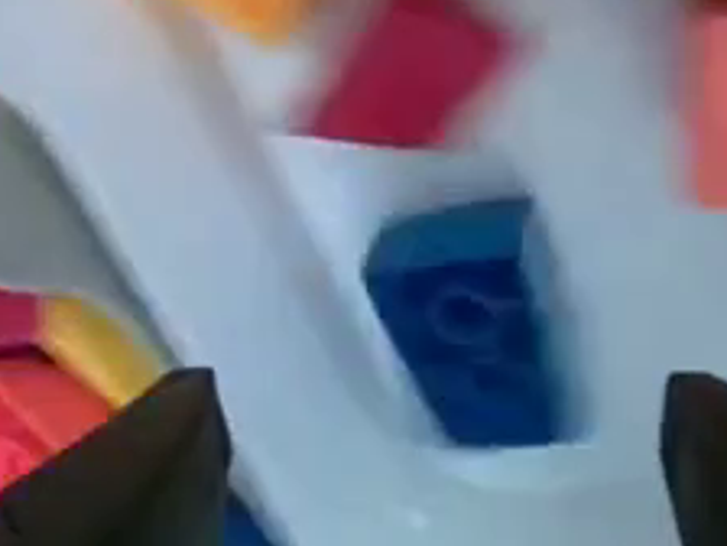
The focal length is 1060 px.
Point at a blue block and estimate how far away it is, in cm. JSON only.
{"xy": [462, 323], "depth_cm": 20.9}
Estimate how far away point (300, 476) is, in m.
0.21
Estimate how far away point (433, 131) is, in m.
0.21
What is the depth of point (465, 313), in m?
0.21
